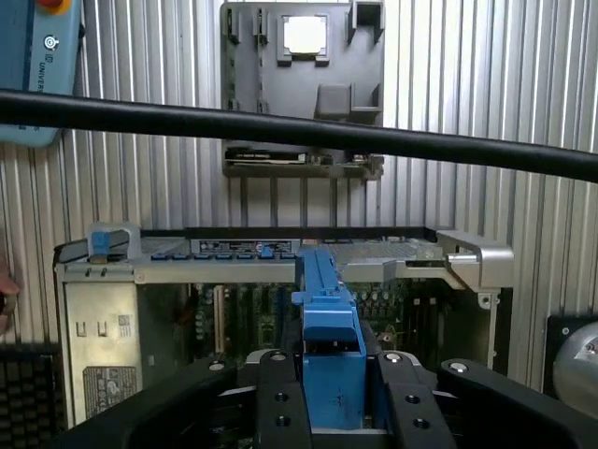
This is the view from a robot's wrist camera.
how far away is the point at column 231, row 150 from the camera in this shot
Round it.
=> 16 inches.
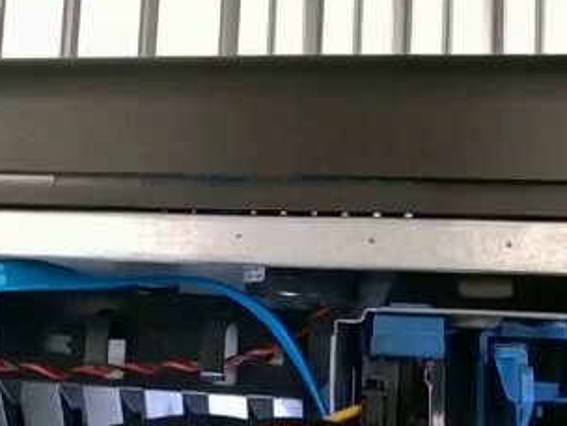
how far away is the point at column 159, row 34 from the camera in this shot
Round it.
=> 14 inches.
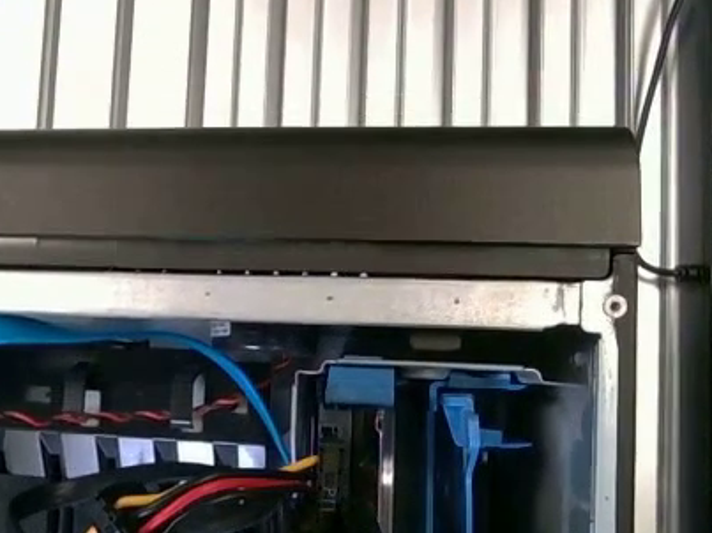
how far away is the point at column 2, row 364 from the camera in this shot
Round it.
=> 9 inches.
